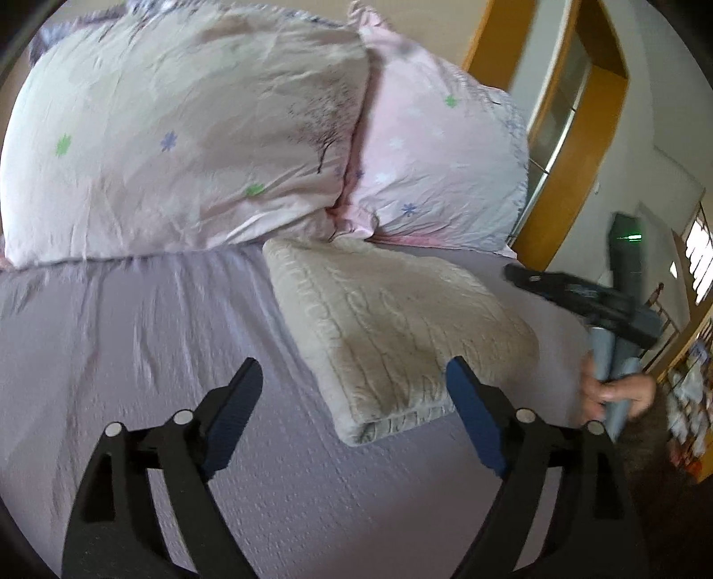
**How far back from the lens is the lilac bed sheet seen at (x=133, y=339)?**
6.5 inches

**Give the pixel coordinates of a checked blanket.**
not in this picture

